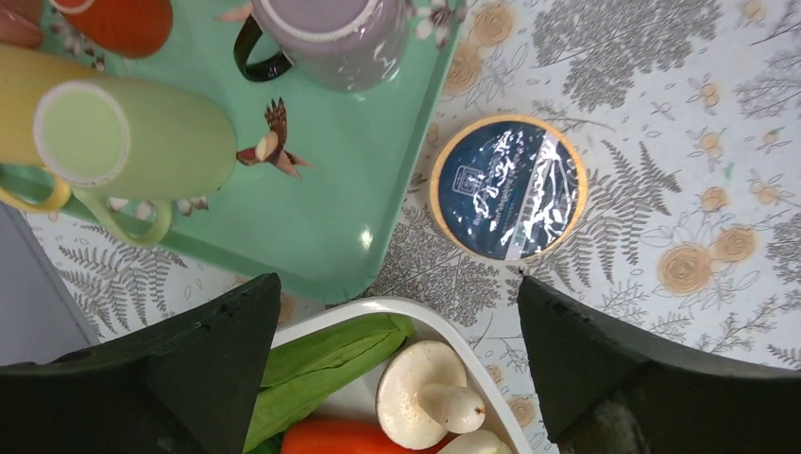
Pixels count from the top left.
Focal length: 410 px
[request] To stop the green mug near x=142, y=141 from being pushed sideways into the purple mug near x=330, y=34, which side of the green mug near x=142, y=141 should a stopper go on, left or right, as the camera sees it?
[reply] right
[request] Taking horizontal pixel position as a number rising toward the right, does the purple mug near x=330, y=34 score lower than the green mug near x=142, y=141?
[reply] no
